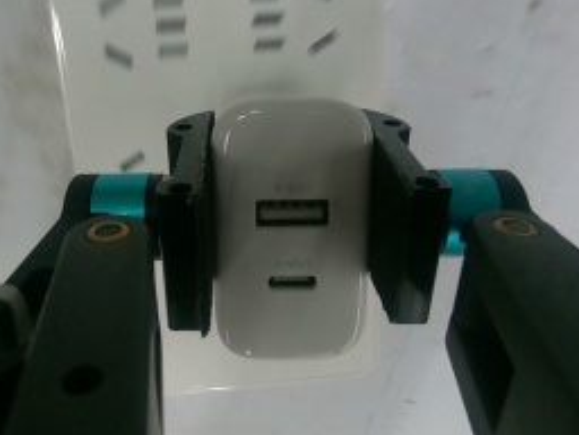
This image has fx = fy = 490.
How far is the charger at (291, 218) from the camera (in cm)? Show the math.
Real size ≈ 4.7 cm
Opposite edges: (291, 100), (291, 356)
Size in the image = 356 − 100 = 256 px
Distance = focal length × real size / size in the image = 490 × 4.7 / 256 = 9.0 cm
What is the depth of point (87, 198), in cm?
7.8
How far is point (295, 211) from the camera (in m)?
0.09
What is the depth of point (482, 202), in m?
0.08
